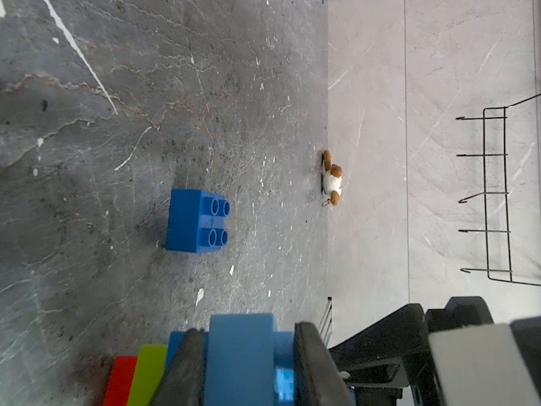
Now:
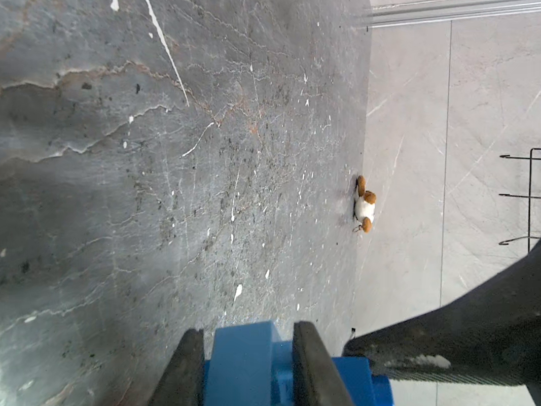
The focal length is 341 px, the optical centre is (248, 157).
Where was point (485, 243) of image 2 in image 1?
[446, 203]
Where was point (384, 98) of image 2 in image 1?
[344, 70]
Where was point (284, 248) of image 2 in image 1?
[248, 240]
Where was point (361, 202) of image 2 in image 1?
[328, 177]
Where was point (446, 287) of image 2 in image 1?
[413, 248]
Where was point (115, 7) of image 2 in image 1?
[0, 13]
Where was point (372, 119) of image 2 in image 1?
[334, 92]
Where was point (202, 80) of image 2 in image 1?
[131, 82]
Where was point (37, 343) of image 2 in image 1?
out of view
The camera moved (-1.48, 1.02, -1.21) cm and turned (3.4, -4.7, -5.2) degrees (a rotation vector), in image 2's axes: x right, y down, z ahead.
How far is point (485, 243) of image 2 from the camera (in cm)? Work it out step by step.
Same point in image 1: (446, 203)
Lens distortion: small
Corrected for the turn = (446, 203) rotated by (-3.4, 4.7, 5.2) degrees = (482, 247)
Disparity in y = 247 − 243 = 4 px, too small to triangulate
Estimated depth ≈ 71.9 cm
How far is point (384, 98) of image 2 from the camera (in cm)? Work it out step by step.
Same point in image 1: (344, 70)
Lens distortion: small, but non-square pixels can throw off triangulation
Estimated depth ≈ 84.1 cm
